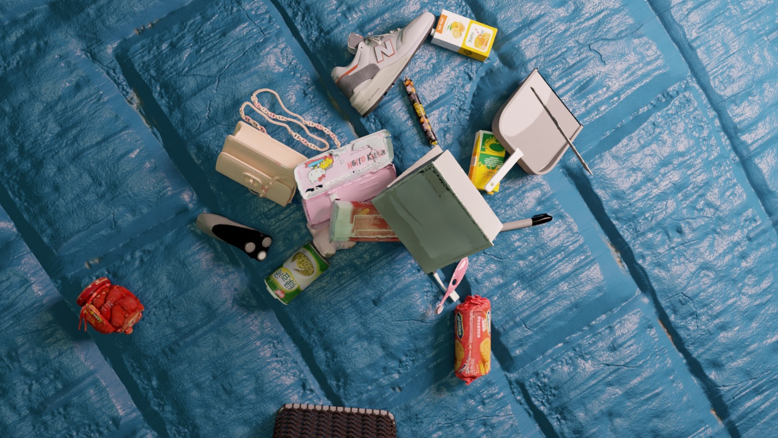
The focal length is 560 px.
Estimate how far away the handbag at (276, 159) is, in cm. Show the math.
Endpoints: (257, 90), (339, 147)
Physical span ≈ 19.7 cm
Apparent span = sqrt((339 - 257)^2 + (147 - 90)^2) = 100 px
Depth = focal length * physical span / apparent span = 560 * 19.7 / 100 = 110.3 cm
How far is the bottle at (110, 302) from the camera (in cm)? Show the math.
Endpoints: (77, 304), (142, 304)
Physical span ≈ 12.5 cm
Apparent span = 142 - 77 = 65 px
Depth = focal length * physical span / apparent span = 560 * 12.5 / 65 = 107.7 cm
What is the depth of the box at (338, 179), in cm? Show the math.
Endpoints: (301, 199), (393, 159)
Physical span ≈ 19.3 cm
Apparent span = sqrt((393 - 301)^2 + (199 - 159)^2) = 100 px
Depth = focal length * physical span / apparent span = 560 * 19.3 / 100 = 108.1 cm
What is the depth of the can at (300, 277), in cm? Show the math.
Endpoints: (271, 295), (319, 253)
Physical span ≈ 12.6 cm
Apparent span = sqrt((319 - 271)^2 + (295 - 253)^2) = 64 px
Depth = focal length * physical span / apparent span = 560 * 12.6 / 64 = 110.2 cm
